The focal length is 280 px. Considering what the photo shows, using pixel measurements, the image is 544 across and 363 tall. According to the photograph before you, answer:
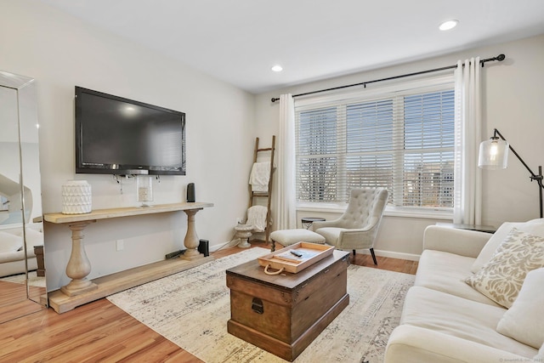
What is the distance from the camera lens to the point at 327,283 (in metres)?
1.99

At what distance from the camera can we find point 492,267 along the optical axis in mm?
1612

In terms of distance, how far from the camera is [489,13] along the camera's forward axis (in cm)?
256

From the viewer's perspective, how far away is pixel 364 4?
245 cm

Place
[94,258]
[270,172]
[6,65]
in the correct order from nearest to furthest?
[6,65]
[94,258]
[270,172]

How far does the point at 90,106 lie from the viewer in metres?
2.64

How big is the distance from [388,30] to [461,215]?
2.25 m

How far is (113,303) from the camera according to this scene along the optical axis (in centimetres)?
238

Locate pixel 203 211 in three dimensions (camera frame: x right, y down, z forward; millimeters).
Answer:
(-997, 433, 4035)

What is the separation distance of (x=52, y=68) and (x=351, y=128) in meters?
3.63

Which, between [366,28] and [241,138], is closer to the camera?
[366,28]

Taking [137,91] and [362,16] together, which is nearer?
[362,16]

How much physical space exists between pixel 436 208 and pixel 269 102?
10.1 feet

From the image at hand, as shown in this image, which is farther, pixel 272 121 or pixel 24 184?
pixel 272 121

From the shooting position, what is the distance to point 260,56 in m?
3.50

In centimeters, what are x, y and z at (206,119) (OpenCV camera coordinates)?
(-95, -91, 407)

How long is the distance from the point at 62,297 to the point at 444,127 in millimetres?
4470

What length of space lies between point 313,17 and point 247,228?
9.75 ft

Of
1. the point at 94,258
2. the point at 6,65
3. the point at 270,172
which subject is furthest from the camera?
the point at 270,172

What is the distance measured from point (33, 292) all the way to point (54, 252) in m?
0.36

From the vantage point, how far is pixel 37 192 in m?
2.33

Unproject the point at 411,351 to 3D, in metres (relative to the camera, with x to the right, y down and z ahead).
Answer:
(0.43, 0.52, 0.85)

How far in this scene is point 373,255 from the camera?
3.43m
